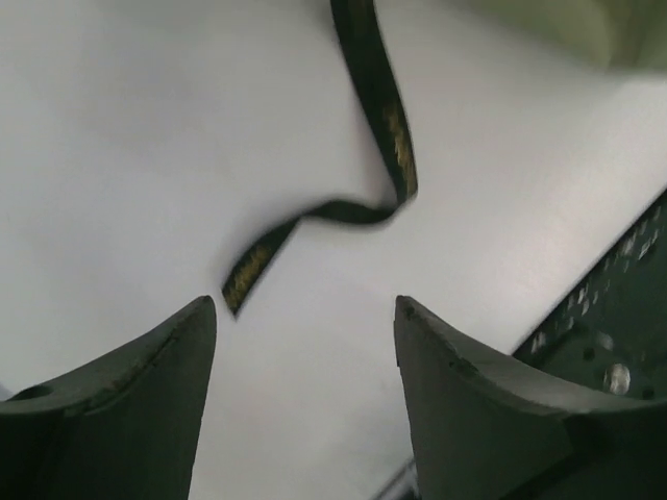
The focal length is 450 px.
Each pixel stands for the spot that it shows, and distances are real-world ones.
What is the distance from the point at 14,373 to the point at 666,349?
49.6cm

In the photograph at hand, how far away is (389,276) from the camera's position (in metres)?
0.294

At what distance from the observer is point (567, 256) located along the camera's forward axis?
27.0 centimetres

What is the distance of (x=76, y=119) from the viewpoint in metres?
0.309

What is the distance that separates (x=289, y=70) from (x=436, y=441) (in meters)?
0.235

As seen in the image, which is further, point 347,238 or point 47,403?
point 347,238

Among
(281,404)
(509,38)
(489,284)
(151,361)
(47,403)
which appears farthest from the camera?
(281,404)

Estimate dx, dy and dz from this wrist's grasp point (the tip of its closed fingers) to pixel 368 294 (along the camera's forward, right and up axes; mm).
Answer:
(151, 33, -11)

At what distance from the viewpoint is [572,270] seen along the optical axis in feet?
0.890

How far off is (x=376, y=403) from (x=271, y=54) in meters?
0.244

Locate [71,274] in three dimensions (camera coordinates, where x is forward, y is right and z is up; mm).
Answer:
(344, -209, -20)

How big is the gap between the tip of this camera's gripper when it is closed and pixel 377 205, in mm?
147

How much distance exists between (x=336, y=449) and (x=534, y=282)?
18.6 centimetres

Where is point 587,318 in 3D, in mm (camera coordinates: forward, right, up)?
(274, 151, -41)

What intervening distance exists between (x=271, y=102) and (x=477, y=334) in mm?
198

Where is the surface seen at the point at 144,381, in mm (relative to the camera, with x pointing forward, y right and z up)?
(82, -36, -25)

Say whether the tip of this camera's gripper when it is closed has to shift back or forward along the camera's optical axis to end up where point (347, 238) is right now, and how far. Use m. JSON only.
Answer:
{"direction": "forward", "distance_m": 0.144}

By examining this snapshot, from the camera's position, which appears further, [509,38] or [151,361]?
[509,38]

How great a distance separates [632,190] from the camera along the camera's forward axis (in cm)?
25.5

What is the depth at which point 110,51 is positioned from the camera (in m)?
0.292

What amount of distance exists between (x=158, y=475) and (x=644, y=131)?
0.278m

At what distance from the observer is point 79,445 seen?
0.059m

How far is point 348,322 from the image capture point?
308mm

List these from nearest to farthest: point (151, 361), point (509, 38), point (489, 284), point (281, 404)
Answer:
point (151, 361) → point (509, 38) → point (489, 284) → point (281, 404)

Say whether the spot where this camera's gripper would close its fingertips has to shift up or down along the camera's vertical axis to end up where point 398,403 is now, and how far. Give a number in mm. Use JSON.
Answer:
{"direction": "down", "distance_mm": 89}

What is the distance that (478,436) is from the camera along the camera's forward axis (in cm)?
7.7
